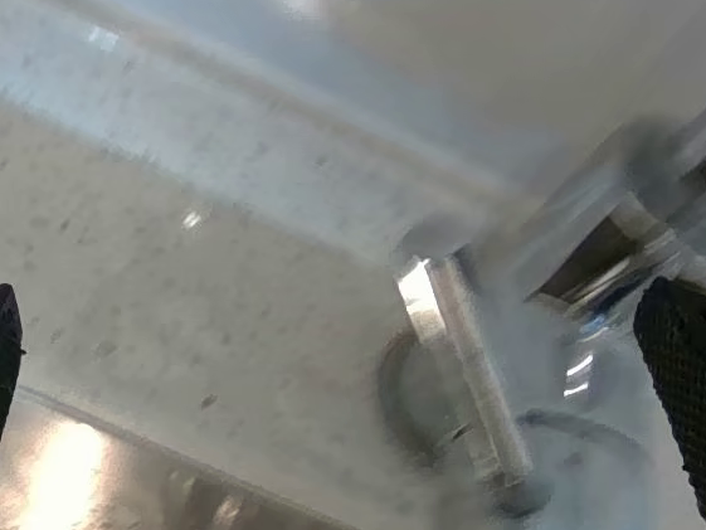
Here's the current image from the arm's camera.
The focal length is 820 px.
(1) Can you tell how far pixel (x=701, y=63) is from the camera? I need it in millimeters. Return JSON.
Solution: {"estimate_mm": 228}
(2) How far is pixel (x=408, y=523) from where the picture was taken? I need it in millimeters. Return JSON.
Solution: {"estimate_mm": 246}
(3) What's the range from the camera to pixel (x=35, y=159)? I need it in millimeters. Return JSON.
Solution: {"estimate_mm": 261}
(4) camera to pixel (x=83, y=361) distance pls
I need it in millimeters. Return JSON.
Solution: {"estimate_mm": 229}
